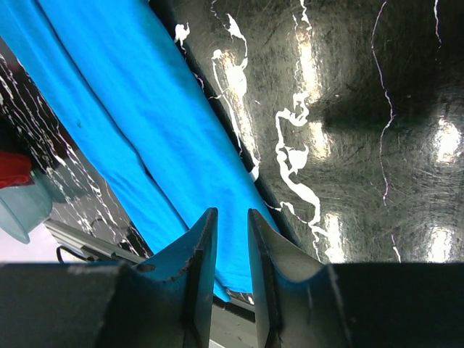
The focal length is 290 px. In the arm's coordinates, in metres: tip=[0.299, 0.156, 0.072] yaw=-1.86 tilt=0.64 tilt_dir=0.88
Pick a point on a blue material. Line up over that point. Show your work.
Blue material: at (117, 81)
Where the gripper would land: (284, 160)
Offset right in the picture ≈ -0.136 m
Offset up in the picture ≈ 0.035 m
Picture right, in the arm's axes = (cos(yaw), sin(yaw)) = (cos(-1.86), sin(-1.86)) = (-0.285, -0.958)
Picture up, in the arm's axes = (-sin(yaw), cos(yaw)) = (0.958, -0.285)
Move = offset right * picture right + offset up * picture up = -0.136 * (-0.285, -0.958) + 0.035 * (0.958, -0.285) = (0.072, 0.120) m
Target = tip + move = (0.299, 0.156) + (0.072, 0.120) = (0.371, 0.276) m
Distance to move = sqrt(0.072^2 + 0.120^2) = 0.140 m
Lined up to begin with (within 0.02 m)? 0.140 >= 0.02, so no
